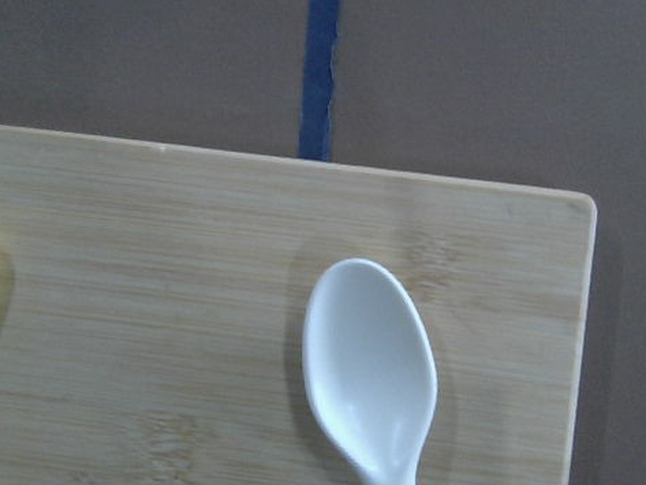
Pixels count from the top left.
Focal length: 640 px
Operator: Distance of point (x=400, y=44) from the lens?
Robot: Close to 19.0 centimeters.
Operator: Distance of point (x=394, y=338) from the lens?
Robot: Close to 16.9 centimeters.
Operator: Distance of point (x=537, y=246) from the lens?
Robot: Close to 17.6 centimeters.
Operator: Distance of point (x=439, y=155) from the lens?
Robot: Close to 18.8 centimeters.
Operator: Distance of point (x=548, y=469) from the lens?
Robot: Close to 17.2 centimeters.
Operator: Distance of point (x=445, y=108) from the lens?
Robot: Close to 18.8 centimeters.
